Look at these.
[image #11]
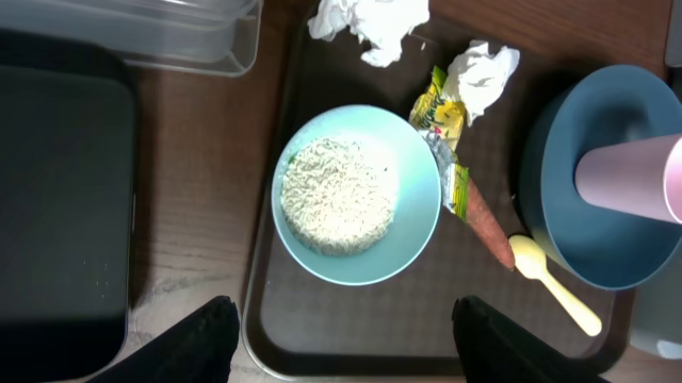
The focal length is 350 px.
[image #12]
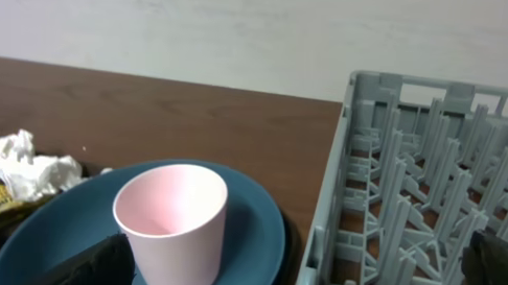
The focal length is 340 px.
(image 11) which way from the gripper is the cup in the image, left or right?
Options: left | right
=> right
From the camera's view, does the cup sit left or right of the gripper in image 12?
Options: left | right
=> left
